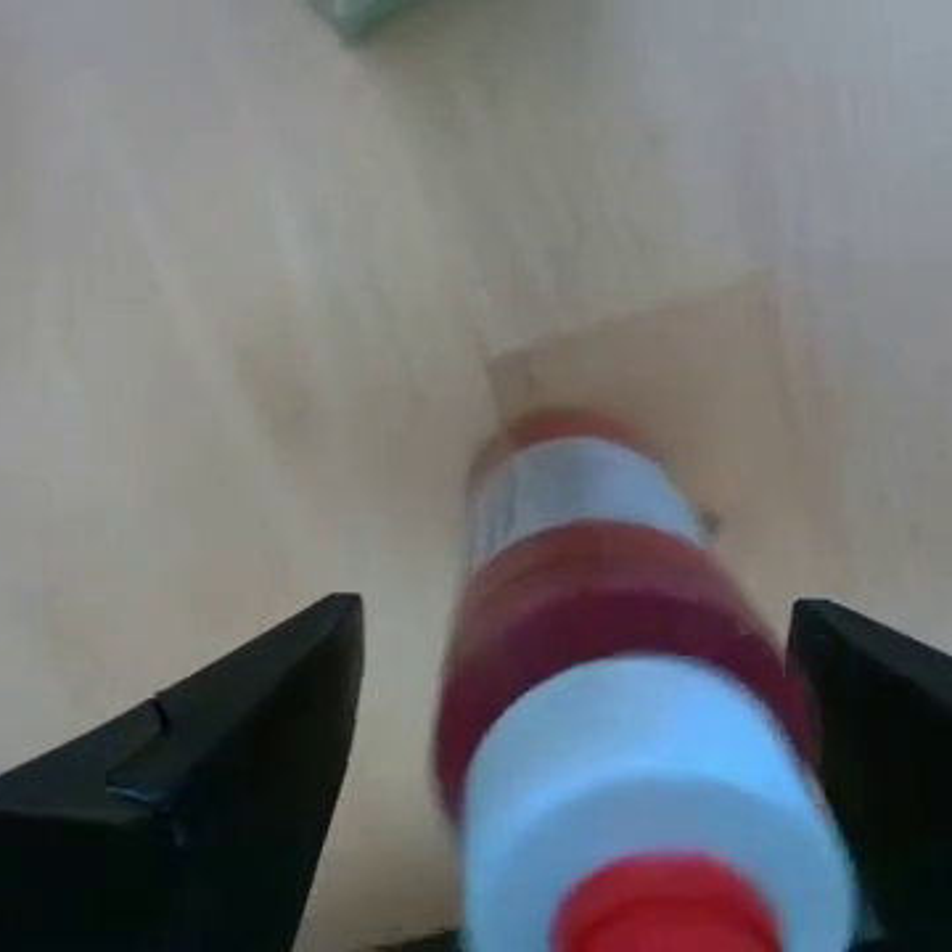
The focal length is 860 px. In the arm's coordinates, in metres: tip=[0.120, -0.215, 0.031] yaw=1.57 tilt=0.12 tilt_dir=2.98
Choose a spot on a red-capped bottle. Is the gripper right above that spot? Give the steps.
Red-capped bottle: at (625, 707)
Spot straight below the gripper: (547, 535)
Offset right in the picture ≈ -0.001 m
Offset up in the picture ≈ 0.014 m, ignoring height (the point only appears below the landing spot because of the viewpoint)
Picture right, in the arm's axes = (cos(yaw), sin(yaw)) = (cos(1.57), sin(1.57)) = (0.001, 1.000)
Picture up, in the arm's axes = (-sin(yaw), cos(yaw)) = (-1.000, 0.001)
Move = offset right × picture right + offset up × picture up = -0.001 × (0.001, 1.000) + 0.014 × (-1.000, 0.001) = (-0.014, -0.001) m
New position = tip + move = (0.120, -0.215) + (-0.014, -0.001) = (0.106, -0.216) m
Distance to move = √((-0.014)² + (-0.001)²) = 0.014 m
Lined up (within 0.02 m)? 0.014 < 0.02, so yes
